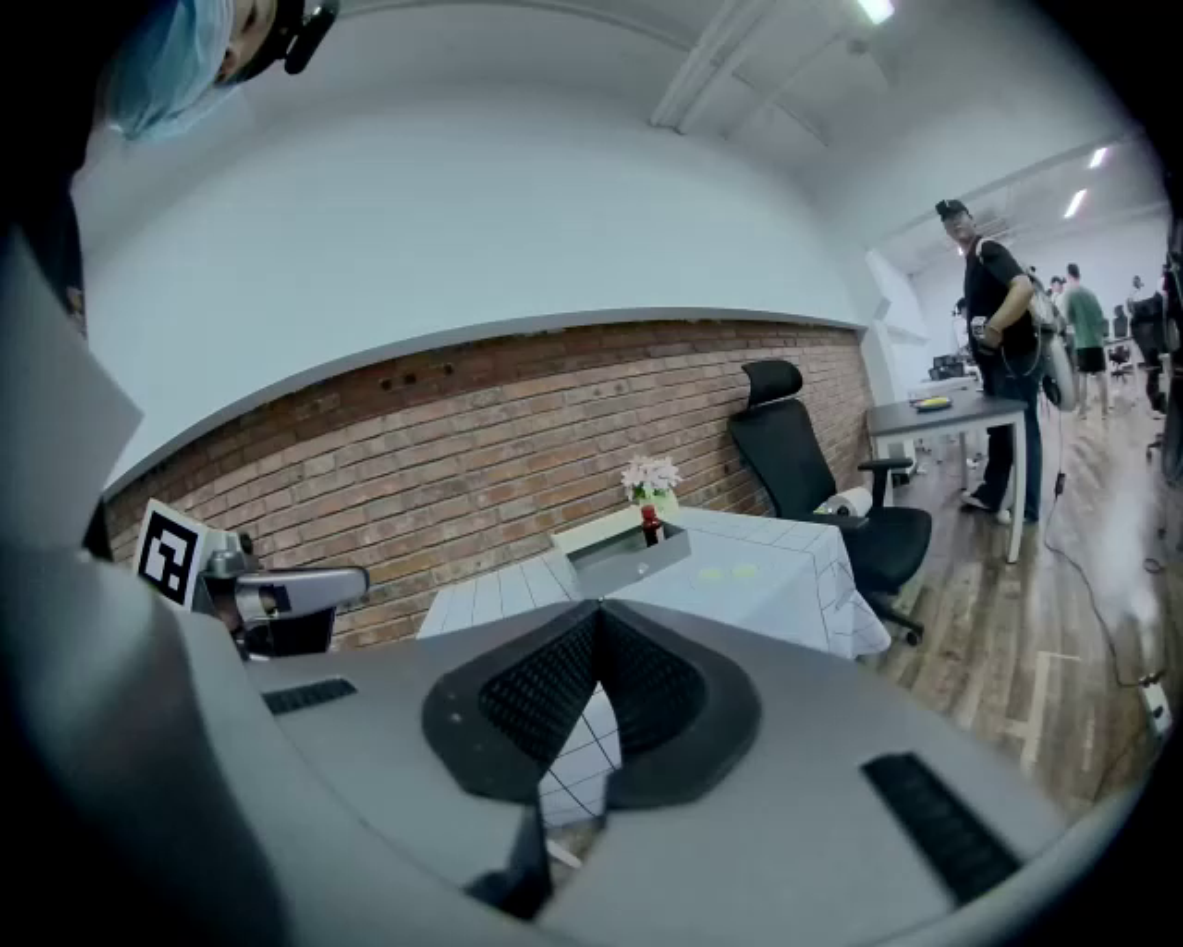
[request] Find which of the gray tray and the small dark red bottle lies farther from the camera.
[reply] The small dark red bottle
